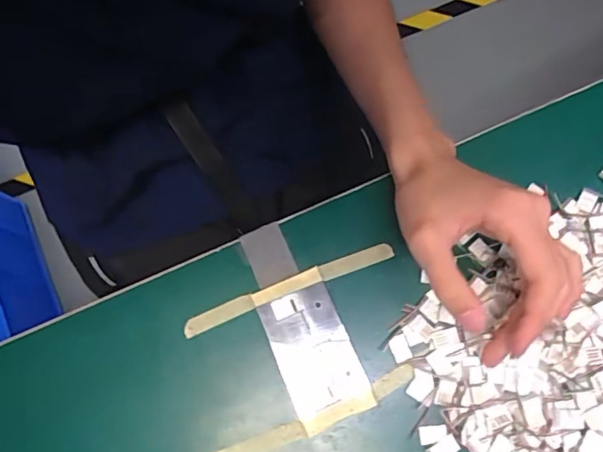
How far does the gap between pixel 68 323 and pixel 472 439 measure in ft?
1.009

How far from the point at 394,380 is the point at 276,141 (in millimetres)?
250

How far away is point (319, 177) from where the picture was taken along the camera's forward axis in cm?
49.6

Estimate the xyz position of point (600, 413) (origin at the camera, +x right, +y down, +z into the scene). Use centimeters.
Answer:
(19.0, 11.9, 31.3)

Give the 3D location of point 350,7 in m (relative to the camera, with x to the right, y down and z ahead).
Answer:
(0.040, -0.176, 0.413)

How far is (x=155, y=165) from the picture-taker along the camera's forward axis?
0.475 m

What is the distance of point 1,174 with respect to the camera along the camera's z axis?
1.180 meters

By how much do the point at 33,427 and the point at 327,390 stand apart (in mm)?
215

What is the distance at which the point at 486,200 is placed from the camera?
0.920ft

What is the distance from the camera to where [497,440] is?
328 mm

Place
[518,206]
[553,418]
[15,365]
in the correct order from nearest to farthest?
[518,206] → [553,418] → [15,365]

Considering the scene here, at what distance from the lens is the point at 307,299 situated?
35.3cm

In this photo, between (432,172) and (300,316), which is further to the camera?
(300,316)

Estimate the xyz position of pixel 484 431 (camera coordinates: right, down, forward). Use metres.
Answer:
(0.120, 0.135, 0.330)

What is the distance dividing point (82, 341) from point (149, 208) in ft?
0.448

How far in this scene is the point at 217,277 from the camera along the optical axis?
0.429 metres

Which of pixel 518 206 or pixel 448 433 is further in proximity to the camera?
pixel 448 433

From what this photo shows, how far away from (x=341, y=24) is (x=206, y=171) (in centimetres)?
17.8

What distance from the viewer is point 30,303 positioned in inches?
40.49

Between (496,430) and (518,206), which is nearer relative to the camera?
(518,206)

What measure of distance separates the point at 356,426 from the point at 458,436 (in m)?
0.068

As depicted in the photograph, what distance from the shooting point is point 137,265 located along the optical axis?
0.529 metres

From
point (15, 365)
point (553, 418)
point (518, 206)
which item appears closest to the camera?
point (518, 206)
